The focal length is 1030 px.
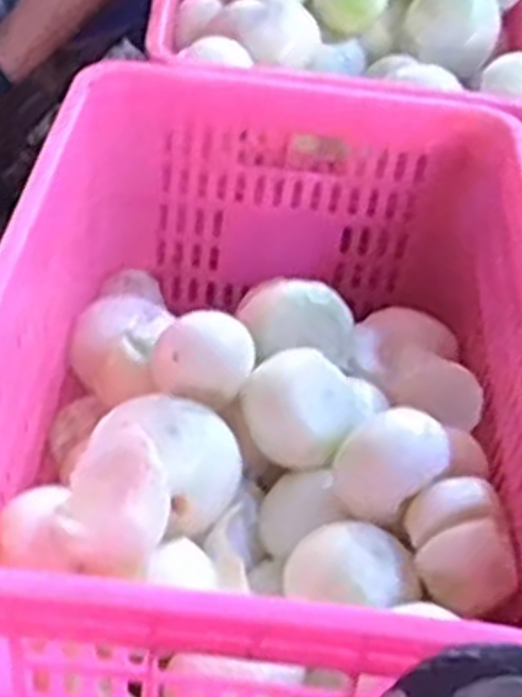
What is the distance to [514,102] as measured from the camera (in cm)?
87.1

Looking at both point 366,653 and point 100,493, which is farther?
point 100,493

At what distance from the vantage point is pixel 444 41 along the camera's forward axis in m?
1.01

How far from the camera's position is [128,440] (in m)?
0.61

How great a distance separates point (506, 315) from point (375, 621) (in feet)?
1.23

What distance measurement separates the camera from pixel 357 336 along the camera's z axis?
2.550 feet

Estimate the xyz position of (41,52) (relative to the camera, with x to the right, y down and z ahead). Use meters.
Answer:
(-0.256, -0.342, 1.206)

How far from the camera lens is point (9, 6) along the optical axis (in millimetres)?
1172

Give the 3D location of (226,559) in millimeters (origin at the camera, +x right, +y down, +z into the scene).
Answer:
(-21, 129, 621)

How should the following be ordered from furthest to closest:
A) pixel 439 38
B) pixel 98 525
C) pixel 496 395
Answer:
1. pixel 439 38
2. pixel 496 395
3. pixel 98 525

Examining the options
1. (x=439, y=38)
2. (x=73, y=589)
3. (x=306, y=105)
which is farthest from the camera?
(x=439, y=38)

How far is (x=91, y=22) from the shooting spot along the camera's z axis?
1197 millimetres

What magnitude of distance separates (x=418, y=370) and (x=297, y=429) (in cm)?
13.8

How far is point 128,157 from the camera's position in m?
0.87

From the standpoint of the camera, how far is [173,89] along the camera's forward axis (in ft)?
2.74

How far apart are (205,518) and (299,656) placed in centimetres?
18.3

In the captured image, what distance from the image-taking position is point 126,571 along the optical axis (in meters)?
0.56

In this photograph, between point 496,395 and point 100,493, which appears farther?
point 496,395

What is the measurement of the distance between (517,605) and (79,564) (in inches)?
10.54

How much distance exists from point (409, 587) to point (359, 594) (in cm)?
2.9

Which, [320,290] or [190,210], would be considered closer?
[320,290]

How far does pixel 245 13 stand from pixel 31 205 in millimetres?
422

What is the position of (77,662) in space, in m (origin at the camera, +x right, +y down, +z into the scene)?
(-0.092, 0.157, 0.503)
